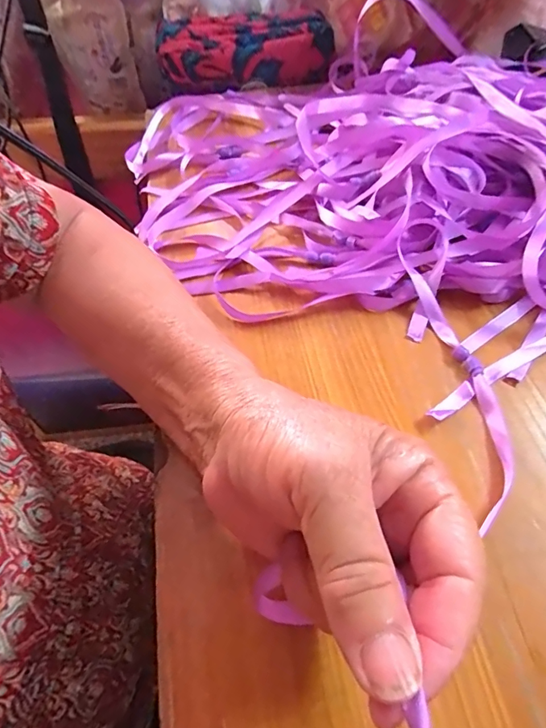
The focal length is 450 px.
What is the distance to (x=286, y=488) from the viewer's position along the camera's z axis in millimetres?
133

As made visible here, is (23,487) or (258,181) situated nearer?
(23,487)

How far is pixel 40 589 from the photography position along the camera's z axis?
0.859ft

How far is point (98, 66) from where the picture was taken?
509 mm

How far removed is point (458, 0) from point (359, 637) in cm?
61.8

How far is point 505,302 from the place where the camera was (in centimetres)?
29.6

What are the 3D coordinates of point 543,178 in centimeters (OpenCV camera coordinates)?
(19.2, -13.1, 31.5)

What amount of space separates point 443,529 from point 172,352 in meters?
0.140

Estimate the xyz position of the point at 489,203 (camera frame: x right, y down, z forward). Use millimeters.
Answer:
(152, -112, 312)

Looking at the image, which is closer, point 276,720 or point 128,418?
point 276,720

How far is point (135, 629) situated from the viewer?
32.0 centimetres

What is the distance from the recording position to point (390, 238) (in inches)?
12.38

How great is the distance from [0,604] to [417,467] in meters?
0.222

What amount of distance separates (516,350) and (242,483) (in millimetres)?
206

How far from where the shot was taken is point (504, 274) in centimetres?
28.2

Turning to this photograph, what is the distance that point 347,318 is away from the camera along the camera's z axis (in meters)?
0.296

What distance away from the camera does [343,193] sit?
1.124 feet

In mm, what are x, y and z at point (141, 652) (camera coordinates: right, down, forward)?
(-97, 215, 327)

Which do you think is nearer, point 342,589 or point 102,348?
point 342,589

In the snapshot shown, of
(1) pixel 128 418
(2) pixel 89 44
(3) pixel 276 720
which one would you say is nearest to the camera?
(3) pixel 276 720

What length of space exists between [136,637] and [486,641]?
0.815 ft

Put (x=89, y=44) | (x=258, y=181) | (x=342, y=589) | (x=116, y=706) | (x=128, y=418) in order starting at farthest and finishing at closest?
(x=128, y=418), (x=89, y=44), (x=258, y=181), (x=116, y=706), (x=342, y=589)

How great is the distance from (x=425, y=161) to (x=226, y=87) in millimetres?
262
